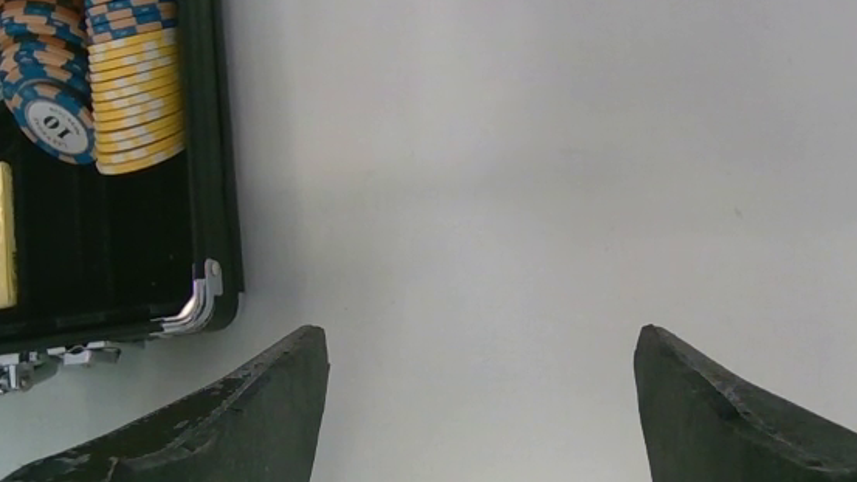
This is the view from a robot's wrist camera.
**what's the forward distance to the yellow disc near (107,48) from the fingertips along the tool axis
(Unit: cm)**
15.8 cm.

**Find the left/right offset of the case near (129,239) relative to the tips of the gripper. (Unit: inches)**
6.0 in left.

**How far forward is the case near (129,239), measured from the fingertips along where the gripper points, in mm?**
106 mm.

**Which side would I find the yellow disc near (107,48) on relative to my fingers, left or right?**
Left.

